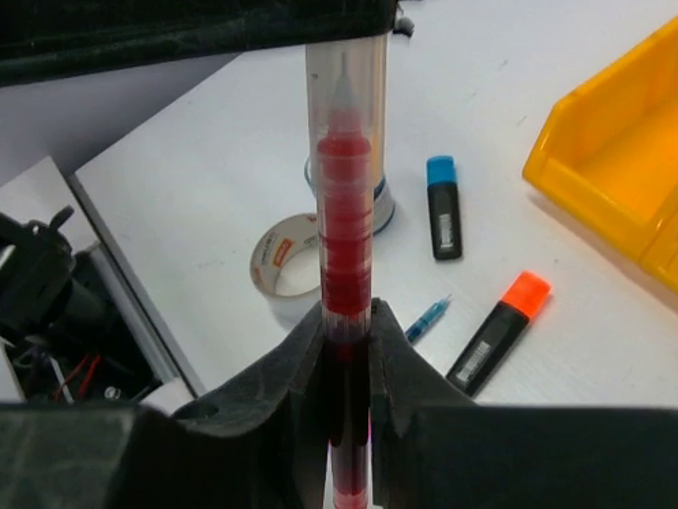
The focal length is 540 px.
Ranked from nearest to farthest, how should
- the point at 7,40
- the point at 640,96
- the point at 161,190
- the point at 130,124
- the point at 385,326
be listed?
the point at 7,40
the point at 385,326
the point at 640,96
the point at 161,190
the point at 130,124

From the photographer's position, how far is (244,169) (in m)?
0.583

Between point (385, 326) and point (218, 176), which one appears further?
point (218, 176)

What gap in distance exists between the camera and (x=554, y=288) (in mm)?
405

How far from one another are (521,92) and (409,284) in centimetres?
24.0

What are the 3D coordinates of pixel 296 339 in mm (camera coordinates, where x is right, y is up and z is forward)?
(-9, -17, 112)

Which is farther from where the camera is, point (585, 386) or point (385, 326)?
point (585, 386)

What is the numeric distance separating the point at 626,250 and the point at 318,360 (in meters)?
0.343

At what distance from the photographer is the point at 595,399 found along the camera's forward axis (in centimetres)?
35.4

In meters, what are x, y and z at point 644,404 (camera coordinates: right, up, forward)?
(0.203, -0.100, 0.343)

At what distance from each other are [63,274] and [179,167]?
0.224 m

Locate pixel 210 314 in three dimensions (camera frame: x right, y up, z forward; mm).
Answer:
(-115, -54, 491)

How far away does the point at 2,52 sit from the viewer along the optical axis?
81mm

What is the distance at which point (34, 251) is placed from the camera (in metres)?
0.409

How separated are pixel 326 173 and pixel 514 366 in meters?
0.338

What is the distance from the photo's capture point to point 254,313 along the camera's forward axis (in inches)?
18.81

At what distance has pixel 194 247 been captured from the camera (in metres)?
0.543

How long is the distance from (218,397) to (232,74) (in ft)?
2.184

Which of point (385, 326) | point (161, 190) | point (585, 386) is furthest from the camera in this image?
point (161, 190)

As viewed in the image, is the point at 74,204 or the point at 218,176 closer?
the point at 218,176

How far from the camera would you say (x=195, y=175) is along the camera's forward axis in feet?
1.973

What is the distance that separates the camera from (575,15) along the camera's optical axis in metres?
0.562

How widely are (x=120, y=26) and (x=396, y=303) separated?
0.379 m
